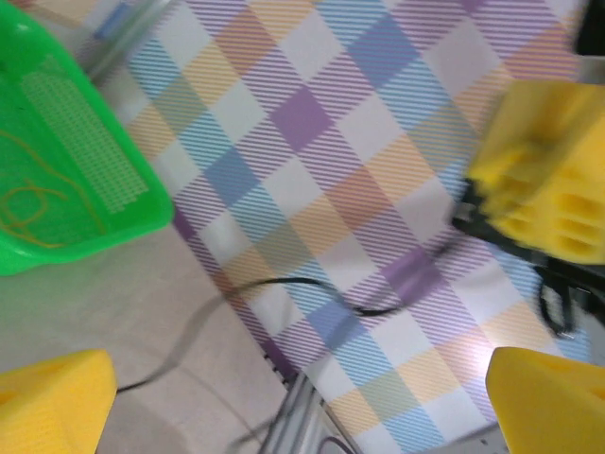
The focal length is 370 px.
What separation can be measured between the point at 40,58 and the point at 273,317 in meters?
0.579

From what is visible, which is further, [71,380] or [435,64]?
[435,64]

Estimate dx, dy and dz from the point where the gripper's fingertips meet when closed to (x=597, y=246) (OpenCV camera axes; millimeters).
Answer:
(85, -30, 12)

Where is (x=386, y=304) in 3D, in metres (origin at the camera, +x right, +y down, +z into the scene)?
(0.166, 0.141, 0.692)

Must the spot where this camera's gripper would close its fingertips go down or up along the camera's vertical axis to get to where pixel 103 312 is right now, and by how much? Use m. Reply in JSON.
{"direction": "down", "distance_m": 0.070}

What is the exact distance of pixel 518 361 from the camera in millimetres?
82

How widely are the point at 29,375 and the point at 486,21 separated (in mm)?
702

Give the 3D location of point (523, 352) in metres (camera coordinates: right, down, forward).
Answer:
(0.052, 0.028, 0.084)

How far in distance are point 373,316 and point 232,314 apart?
0.265m

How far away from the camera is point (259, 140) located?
69.5 cm

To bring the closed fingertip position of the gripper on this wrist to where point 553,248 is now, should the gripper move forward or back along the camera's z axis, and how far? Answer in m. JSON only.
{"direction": "forward", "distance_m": 0.026}

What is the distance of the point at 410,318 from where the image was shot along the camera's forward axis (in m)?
0.686

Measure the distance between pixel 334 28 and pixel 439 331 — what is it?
0.566 m

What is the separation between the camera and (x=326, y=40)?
2.082 ft

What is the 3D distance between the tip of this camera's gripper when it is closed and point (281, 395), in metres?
0.618

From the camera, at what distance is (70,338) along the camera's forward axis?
1.330 ft

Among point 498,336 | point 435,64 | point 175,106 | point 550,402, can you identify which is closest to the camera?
point 550,402

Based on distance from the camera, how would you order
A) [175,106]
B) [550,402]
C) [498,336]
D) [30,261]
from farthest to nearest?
1. [175,106]
2. [498,336]
3. [30,261]
4. [550,402]

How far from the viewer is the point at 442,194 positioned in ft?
2.082

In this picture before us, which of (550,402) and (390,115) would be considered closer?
(550,402)

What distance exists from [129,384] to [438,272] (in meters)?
0.513

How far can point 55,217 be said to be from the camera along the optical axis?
0.473 m

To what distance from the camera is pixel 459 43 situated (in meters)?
0.587

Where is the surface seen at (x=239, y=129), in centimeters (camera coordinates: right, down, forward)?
(-10.8, -18.7, 70.0)

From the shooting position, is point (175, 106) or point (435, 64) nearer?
point (435, 64)

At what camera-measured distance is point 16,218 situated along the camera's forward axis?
42.5 cm

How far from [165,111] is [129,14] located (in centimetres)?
17.6
